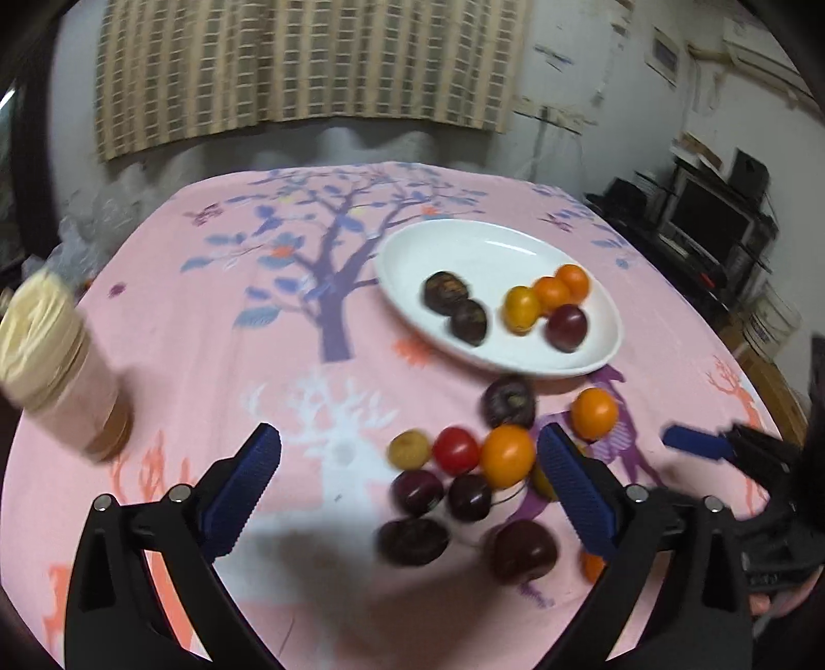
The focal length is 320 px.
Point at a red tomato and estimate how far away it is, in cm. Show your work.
Location: (455, 450)
Edges: (440, 468), (473, 435)
Apparent size = sqrt((473 - 440)^2 + (468 - 435)^2) = 47 px
Physical size ≈ 2.7 cm
Depth = focal length * physical size / apparent size = 320 * 2.7 / 47 = 18.4 cm
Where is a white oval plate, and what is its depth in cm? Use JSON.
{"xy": [495, 248], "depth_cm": 38.2}
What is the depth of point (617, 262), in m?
0.430
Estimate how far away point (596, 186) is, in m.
1.143
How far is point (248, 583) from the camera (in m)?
0.116
